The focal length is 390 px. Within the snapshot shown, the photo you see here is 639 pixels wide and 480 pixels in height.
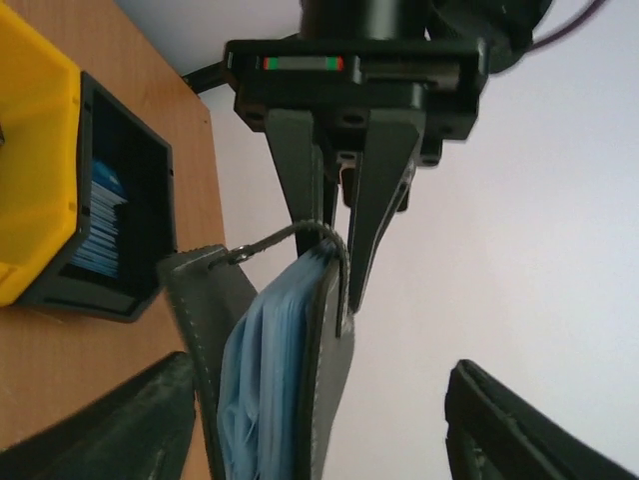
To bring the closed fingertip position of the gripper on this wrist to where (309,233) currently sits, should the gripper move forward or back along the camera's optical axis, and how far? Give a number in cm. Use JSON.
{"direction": "forward", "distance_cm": 5.3}

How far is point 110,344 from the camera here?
0.367 meters

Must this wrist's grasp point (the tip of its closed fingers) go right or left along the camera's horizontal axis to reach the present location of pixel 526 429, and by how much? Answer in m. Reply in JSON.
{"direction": "right", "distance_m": 0.031}

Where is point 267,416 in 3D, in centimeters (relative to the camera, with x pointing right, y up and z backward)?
(-1.2, -4.0, -8.7)

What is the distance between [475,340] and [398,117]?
485 mm

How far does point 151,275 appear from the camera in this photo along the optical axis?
36.8 centimetres

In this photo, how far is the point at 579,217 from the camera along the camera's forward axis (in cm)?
54.6

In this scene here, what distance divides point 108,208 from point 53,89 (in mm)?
120

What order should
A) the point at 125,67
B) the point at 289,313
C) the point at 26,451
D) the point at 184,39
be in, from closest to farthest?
the point at 26,451 → the point at 289,313 → the point at 125,67 → the point at 184,39

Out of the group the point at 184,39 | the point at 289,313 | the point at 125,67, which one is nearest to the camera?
the point at 289,313

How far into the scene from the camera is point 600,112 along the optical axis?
0.574 meters

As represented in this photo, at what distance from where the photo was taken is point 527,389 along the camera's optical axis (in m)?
0.511

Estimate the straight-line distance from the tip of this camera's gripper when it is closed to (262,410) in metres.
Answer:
0.017

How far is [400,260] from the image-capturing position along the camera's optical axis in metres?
0.596

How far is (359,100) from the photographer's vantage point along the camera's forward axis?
0.139 m

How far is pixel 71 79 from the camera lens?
0.959 ft

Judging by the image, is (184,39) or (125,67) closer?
(125,67)

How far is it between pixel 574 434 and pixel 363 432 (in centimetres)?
26.7

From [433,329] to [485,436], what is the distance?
513 mm

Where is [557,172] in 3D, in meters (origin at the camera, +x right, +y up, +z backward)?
(0.351, 0.096, -0.569)

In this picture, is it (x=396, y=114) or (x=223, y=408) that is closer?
(x=223, y=408)

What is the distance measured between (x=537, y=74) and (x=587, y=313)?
0.374m

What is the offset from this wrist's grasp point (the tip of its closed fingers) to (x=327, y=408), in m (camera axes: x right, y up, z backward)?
(0.001, -0.012, -0.007)

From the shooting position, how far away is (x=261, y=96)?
146mm

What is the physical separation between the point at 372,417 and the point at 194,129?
1.786 feet

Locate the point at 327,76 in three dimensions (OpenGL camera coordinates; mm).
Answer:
(3, 59, -142)

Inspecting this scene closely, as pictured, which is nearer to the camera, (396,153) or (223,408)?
(223,408)
